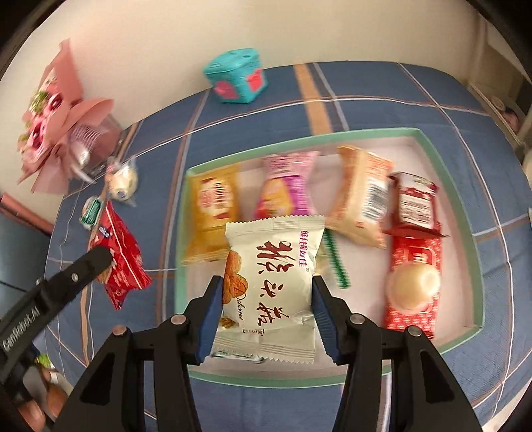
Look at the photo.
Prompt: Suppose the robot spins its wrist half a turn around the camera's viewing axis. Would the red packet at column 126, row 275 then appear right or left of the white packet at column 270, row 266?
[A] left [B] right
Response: [B] right

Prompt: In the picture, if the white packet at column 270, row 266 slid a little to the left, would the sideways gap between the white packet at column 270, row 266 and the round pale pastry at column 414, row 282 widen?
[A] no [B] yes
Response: [B] yes

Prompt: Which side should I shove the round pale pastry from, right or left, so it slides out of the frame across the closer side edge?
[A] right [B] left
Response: [B] left

